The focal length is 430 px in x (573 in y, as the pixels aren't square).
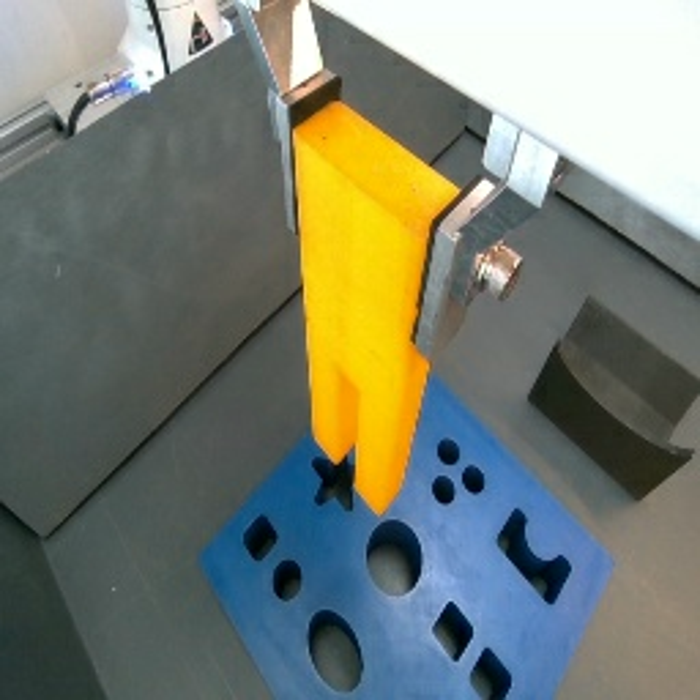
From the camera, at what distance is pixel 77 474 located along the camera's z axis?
1.269 ft

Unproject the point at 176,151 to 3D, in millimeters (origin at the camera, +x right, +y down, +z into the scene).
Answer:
(-162, -148, 416)

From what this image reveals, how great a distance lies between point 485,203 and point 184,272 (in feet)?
1.241

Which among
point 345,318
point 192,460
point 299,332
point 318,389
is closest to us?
point 345,318

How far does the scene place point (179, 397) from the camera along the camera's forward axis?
43.3cm

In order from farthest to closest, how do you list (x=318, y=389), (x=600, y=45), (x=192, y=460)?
(x=192, y=460) > (x=318, y=389) > (x=600, y=45)

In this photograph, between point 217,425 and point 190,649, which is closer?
point 190,649

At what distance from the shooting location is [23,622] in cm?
30.9

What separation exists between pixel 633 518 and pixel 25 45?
3.199 feet

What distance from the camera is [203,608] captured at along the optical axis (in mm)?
357

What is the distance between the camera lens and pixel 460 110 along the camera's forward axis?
61.3 centimetres

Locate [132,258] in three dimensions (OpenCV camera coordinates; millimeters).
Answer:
(-197, -67, 401)

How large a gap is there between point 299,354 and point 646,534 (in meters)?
0.349

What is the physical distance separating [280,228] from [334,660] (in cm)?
32.8

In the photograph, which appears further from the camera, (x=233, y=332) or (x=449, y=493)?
(x=233, y=332)

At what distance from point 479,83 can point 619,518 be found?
40.7 cm

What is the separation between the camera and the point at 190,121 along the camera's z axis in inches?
16.60

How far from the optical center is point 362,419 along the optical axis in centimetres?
19.2

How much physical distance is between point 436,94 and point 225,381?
40.5cm

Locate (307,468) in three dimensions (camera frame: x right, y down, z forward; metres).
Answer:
(-0.028, 0.072, 0.356)

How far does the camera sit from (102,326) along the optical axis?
0.390m

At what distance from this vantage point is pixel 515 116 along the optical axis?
7.6cm
